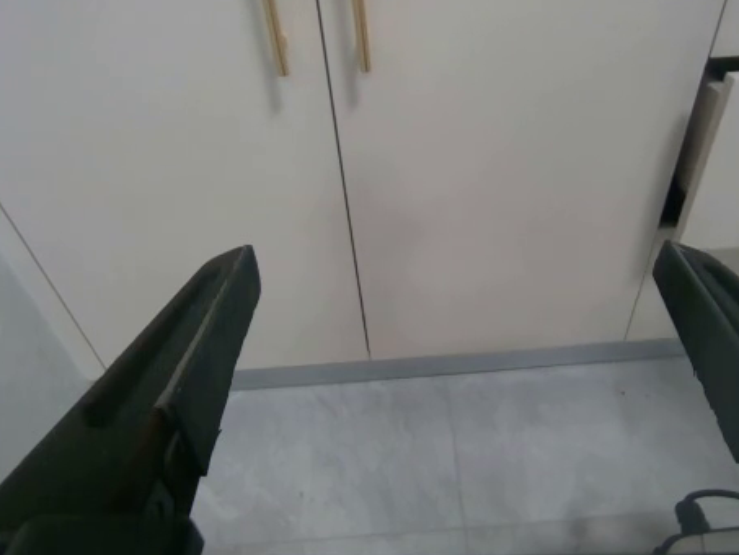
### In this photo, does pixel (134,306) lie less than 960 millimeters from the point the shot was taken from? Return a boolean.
true

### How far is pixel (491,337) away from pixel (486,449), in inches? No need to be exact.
about 7 inches

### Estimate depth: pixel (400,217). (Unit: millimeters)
about 676 millimeters

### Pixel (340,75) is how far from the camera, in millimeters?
about 559 millimeters

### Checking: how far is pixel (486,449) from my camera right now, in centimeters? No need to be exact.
about 84 centimeters

